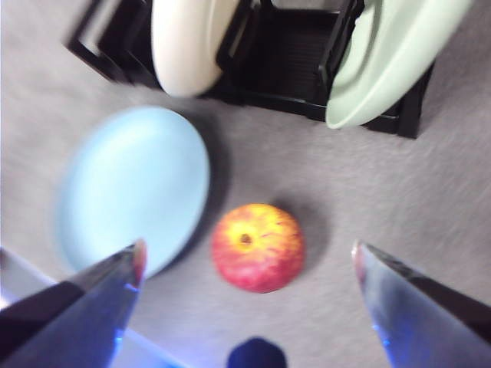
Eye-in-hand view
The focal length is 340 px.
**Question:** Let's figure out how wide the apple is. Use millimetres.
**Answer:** 70 mm

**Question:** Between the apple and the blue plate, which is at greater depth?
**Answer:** The blue plate

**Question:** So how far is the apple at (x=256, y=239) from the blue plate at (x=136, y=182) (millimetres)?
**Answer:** 200 mm

